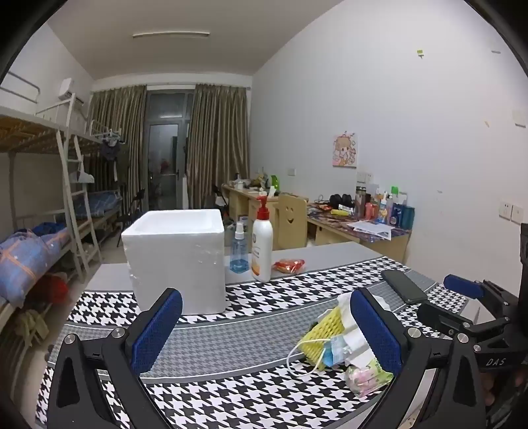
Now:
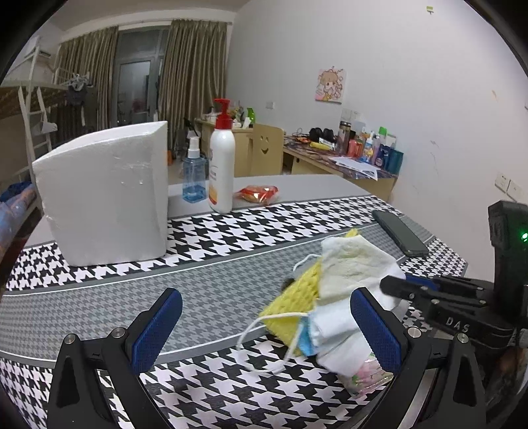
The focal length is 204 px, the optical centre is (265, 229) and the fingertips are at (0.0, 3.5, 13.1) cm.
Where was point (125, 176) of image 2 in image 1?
[201, 257]
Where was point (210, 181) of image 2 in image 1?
[253, 257]
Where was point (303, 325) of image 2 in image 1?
[326, 348]
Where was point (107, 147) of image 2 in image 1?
[192, 237]
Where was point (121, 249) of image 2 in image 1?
[191, 305]
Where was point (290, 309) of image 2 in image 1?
[316, 337]
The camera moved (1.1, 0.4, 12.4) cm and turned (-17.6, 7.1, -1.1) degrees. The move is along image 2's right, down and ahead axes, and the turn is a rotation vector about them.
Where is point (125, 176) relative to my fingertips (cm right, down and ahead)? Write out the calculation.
Same point in image 1: (201, 257)
Lens distortion: too large to triangulate
Estimated depth ≈ 16.8 cm
Right of the camera ≈ -14.5 cm
Down from the camera ≈ -5.5 cm
From the fingertips = (right, down, depth) − fingertips = (-14.5, -5.5, 16.8) − (0.0, 3.5, 13.1) = (-14.5, -9.0, 3.7) cm
Would the fingertips close on that exact spot? no
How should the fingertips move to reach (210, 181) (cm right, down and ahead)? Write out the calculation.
Same point in image 1: (253, 257)
Lens distortion: too large to triangulate
Estimated depth ≈ 33.9 cm
Right of the camera ≈ -9.6 cm
Down from the camera ≈ -8.5 cm
From the fingertips = (right, down, depth) − fingertips = (-9.6, -8.5, 33.9) − (0.0, 3.5, 13.1) = (-9.6, -12.0, 20.8) cm
Would the fingertips close on that exact spot? no
